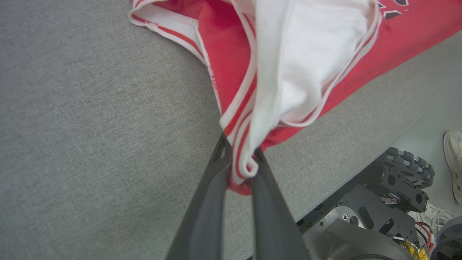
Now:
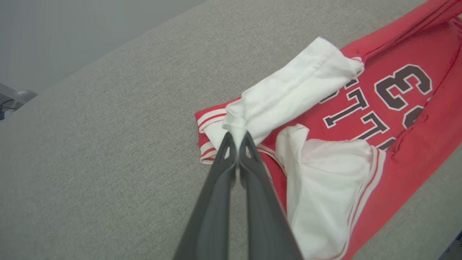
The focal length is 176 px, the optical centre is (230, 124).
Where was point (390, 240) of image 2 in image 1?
[318, 145]
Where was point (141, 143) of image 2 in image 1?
out of view
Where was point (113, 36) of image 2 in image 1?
out of view
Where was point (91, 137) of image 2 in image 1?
out of view
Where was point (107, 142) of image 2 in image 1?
out of view
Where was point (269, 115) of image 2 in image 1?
out of view
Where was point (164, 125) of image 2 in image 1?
out of view
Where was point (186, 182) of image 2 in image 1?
[107, 41]
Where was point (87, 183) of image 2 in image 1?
out of view
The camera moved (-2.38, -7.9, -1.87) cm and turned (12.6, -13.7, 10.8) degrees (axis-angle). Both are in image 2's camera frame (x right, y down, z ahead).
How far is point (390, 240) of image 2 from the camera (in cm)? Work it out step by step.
Same point in image 1: (318, 145)
Lens distortion: too large to triangulate
Estimated depth ≈ 16.4 cm
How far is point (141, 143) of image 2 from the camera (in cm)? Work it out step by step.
Same point in image 1: out of view, so can't triangulate
Estimated depth ≈ 21.0 cm
